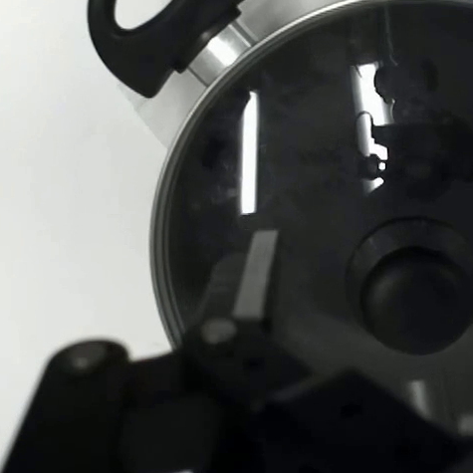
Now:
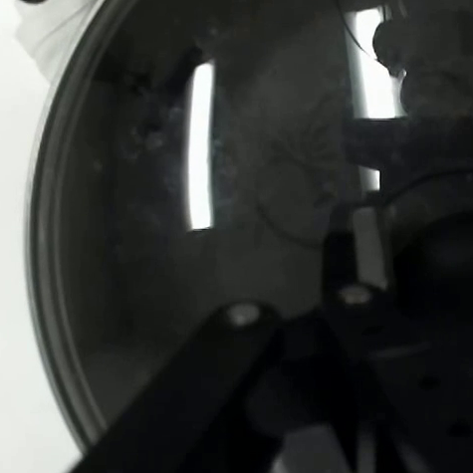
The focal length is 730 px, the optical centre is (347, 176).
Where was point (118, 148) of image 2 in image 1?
[204, 190]
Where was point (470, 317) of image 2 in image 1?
[412, 310]
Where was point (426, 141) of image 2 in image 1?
[397, 194]
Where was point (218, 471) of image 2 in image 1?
on the gripper
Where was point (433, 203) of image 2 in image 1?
[396, 243]
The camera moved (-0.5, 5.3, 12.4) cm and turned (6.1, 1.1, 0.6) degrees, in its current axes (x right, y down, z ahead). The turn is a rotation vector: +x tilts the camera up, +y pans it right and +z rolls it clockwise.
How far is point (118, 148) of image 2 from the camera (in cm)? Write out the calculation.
Same point in image 1: (204, 190)
Lens distortion: small
Without the rotation = (204, 190) rotated by (-6.1, -1.1, -0.6) degrees = (189, 270)
Shift in y = 270 - 148 = 122 px
Pixels from centre = 270 - 176 = 94 px
Depth = (focal length * move down - pixels from centre * move ahead) / shift = (730 * 5.3 - 94 * 12.4) / 122 = (3869 - 1165.6) / 122 = 2703.4 / 122 = 22.2 cm
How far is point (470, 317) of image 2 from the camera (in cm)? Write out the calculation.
Same point in image 1: (412, 310)
Lens distortion: small
Without the rotation = (412, 310) rotated by (-6.1, -1.1, -0.6) degrees = (401, 391)
Shift in y = 391 - 317 = 74 px
Pixels from centre = 391 - 176 = 215 px
Depth = (focal length * move down - pixels from centre * move ahead) / shift = (730 * 5.3 - 215 * 12.4) / 74 = (3869 - 2666) / 74 = 1203 / 74 = 16.3 cm
